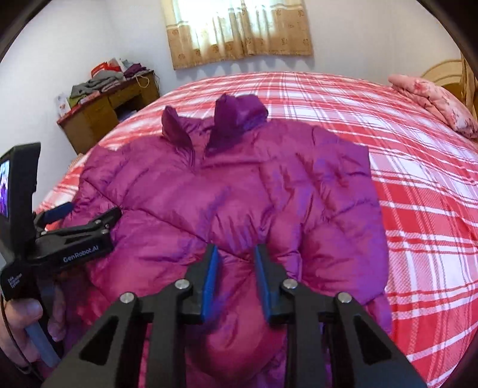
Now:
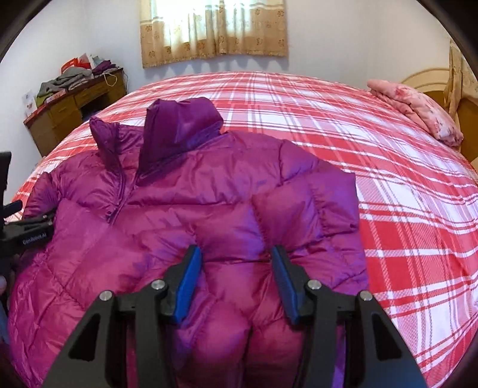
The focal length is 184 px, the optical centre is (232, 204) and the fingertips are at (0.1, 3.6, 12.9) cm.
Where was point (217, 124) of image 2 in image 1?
[263, 114]
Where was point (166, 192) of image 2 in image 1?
[233, 158]
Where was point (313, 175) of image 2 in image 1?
[336, 145]
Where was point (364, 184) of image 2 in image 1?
[378, 158]
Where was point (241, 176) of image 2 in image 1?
[287, 146]
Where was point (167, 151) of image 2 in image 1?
[230, 131]
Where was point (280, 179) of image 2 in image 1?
[314, 147]
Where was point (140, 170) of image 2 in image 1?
[209, 145]
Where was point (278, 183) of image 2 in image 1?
[313, 151]
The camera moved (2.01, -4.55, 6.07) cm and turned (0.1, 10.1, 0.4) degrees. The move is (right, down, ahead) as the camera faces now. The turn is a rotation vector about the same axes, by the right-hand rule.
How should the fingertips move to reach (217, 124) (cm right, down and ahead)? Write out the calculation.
Match in image 1: (263, 114)
Lens distortion: too large to triangulate
Depth ≈ 19.9 cm
Right of the camera ≈ -1.8 cm
Down from the camera ≈ -9.4 cm
From the fingertips = (right, down, depth) - fingertips = (-1.8, -9.4, 19.9) - (0.1, 3.6, 12.9) = (-1.9, -13.0, 7.0) cm
Between the fingers? no
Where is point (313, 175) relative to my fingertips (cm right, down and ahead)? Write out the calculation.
Match in image 1: (336, 145)
Lens distortion: too large to triangulate
Depth ≈ 13.5 cm
Right of the camera ≈ 6.4 cm
Down from the camera ≈ -2.3 cm
From the fingertips = (right, down, depth) - fingertips = (6.4, -2.3, 13.5) - (0.1, 3.6, 12.9) = (6.3, -5.9, 0.6) cm
Between the fingers? no
